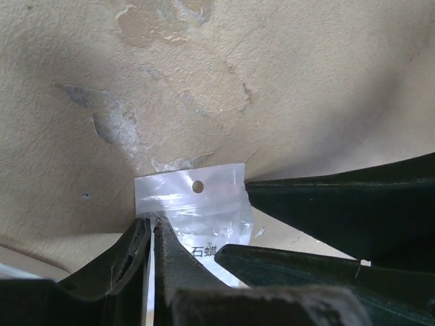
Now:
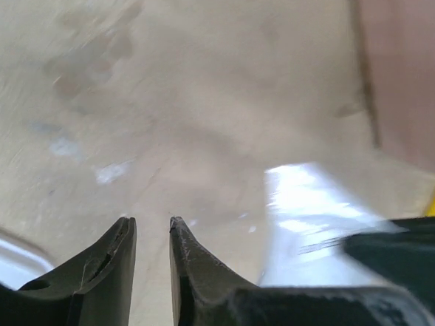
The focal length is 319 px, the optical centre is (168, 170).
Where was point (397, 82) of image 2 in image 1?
out of view
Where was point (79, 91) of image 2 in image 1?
[154, 39]
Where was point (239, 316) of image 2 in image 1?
on the gripper
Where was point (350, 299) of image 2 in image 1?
on the gripper
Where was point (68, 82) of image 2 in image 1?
[139, 21]
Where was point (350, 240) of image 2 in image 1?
moved
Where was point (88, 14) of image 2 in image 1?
out of view
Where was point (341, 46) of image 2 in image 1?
out of view
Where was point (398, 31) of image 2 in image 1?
out of view
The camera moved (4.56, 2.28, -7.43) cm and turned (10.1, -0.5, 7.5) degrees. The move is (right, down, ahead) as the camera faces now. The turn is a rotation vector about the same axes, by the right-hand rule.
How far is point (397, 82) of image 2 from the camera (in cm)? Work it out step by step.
In image 1: out of view, so can't triangulate
Depth by eye: about 28.6 cm
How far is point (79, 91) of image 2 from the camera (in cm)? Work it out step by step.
In image 1: (154, 39)
Lens distortion: small
With the camera's turn undone = (154, 39) rotated by (-10.1, 0.5, -7.5) degrees = (145, 103)
Parallax in x = 145 - 79 = 66 px
Pixels from centre = 145 - 168 = -23 px
Depth = (focal length * move right - pixels from centre * move ahead) / parallax = (319 * 4.56 - (-23) * (-7.43)) / 66 = (1454.64 - 170.89) / 66 = 1283.75 / 66 = 19.5 cm
